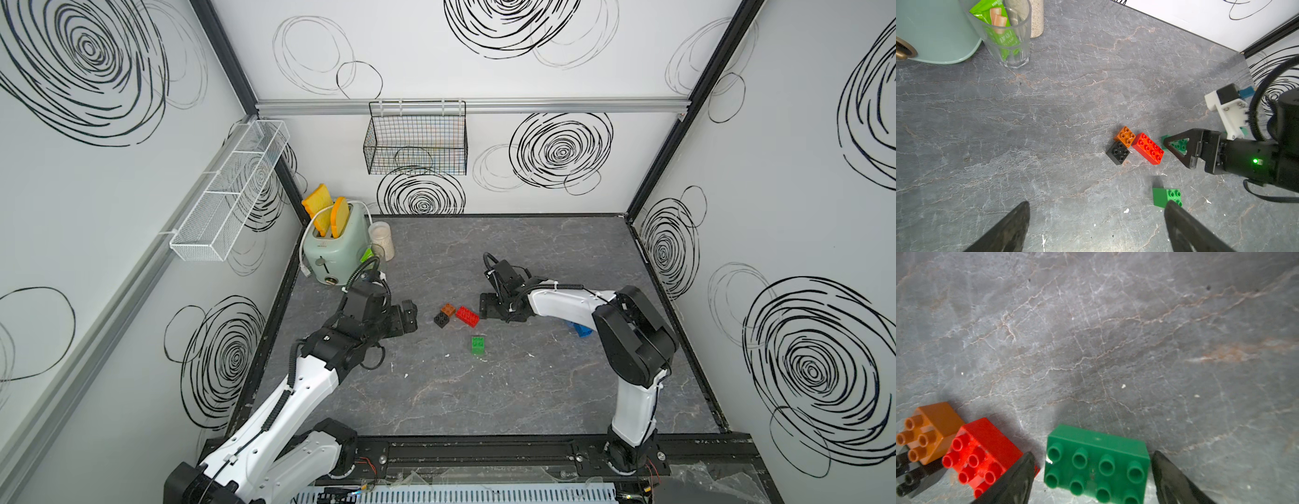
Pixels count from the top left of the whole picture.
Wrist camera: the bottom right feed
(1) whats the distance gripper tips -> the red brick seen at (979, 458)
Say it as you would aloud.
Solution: Eight centimetres
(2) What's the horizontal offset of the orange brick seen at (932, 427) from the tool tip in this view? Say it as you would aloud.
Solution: Left by twelve centimetres
